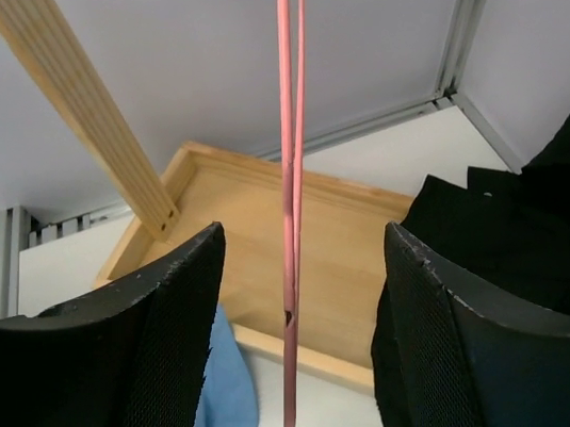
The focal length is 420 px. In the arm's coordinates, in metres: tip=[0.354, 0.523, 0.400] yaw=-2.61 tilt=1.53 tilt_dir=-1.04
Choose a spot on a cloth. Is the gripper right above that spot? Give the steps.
Cloth: at (226, 405)
Spot straight below the gripper: (310, 409)
Error right in the picture: about -0.092 m
Error up in the picture: about 0.003 m
Picture right, in the arm's axes = (cos(yaw), sin(yaw)) = (cos(-2.61), sin(-2.61)) = (-0.862, -0.507)
Picture up, in the arm's axes = (-sin(yaw), cos(yaw)) = (0.507, -0.862)
Move = error right * picture right + error up * picture up = -0.092 * (-0.862, -0.507) + 0.003 * (0.507, -0.862) = (0.081, 0.044) m
New position = tip + move = (0.354, 0.523) + (0.081, 0.044) = (0.435, 0.567) m
Distance to move = sqrt(0.081^2 + 0.044^2) = 0.092 m
Lined up (within 0.02 m)? 0.092 >= 0.02, so no
